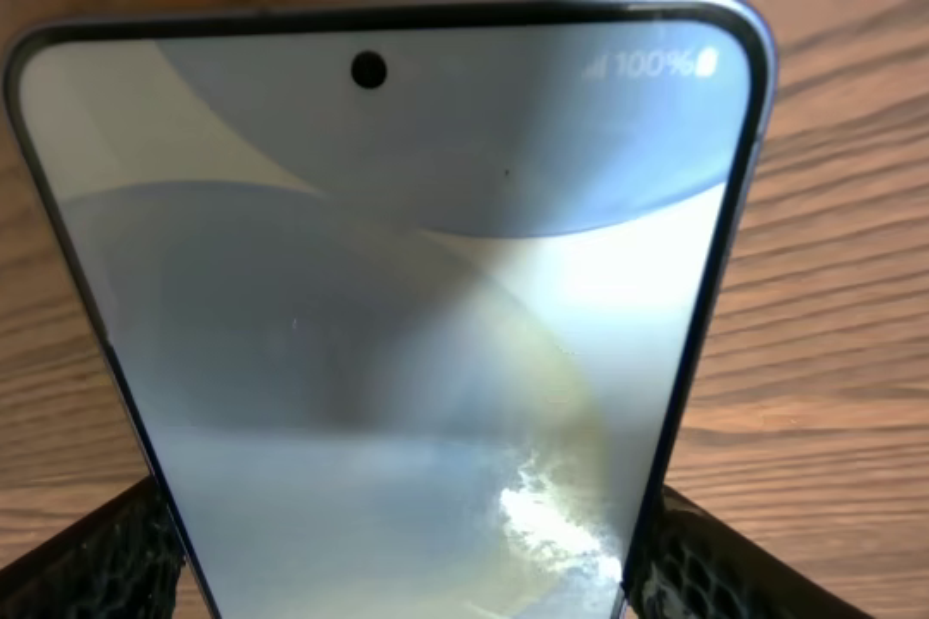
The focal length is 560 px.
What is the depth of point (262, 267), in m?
0.068
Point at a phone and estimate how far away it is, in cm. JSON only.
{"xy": [394, 203], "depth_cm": 6.3}
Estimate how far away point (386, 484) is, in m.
0.082
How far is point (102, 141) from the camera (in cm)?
6.2
